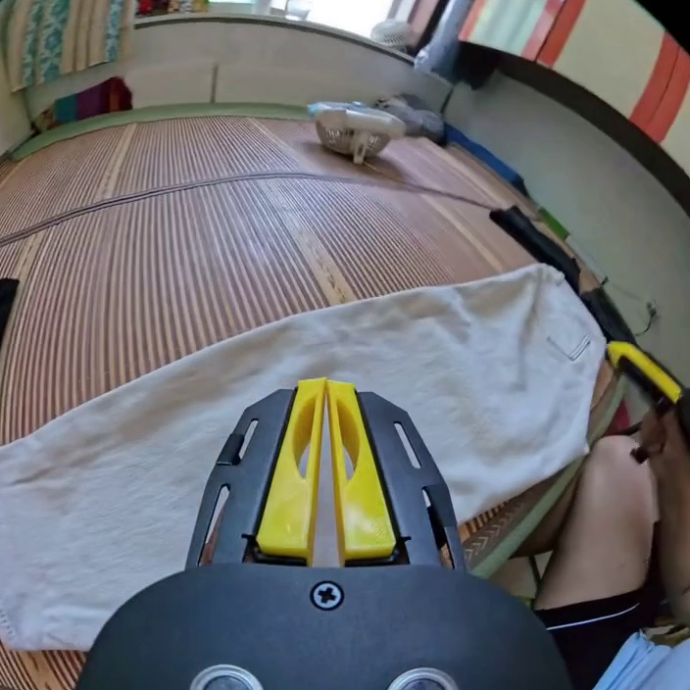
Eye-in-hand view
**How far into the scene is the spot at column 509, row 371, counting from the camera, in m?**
0.419 m.

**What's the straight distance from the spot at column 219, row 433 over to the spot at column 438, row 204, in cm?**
83.4 cm.

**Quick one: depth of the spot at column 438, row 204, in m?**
0.761 m.

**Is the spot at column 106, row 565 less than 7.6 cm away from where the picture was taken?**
No.

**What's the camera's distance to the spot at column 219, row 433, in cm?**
22.9 cm.

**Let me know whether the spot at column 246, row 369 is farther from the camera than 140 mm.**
Yes.

